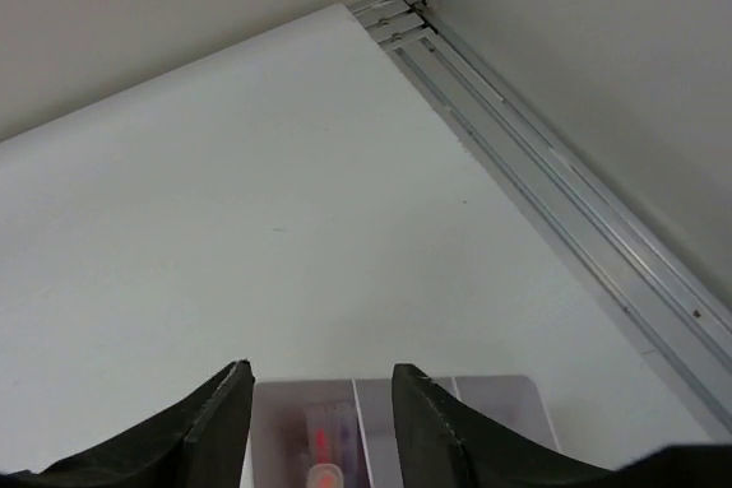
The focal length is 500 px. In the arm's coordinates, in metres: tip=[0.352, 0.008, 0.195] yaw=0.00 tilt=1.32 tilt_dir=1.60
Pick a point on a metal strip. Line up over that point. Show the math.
Metal strip: at (685, 324)
Spot straight below the gripper: (348, 446)
Error right in the image: about 0.243 m
Error up in the image: about 0.102 m
Image right, in the arm's axes = (cos(yaw), sin(yaw)) = (cos(0.00), sin(0.00)) = (1.000, 0.000)
Image up, in the arm's axes = (-sin(yaw), cos(yaw)) = (0.000, 1.000)
Move = error right * image right + error up * image up = 0.243 * (1.000, 0.000) + 0.102 * (0.000, 1.000) = (0.243, 0.102) m
Target = tip + move = (0.352, 0.008) + (0.243, 0.102) = (0.595, 0.110) m
Length of the move = sqrt(0.243^2 + 0.102^2) = 0.264 m
Lined up before moving (within 0.02 m)? 0.264 >= 0.02, so no
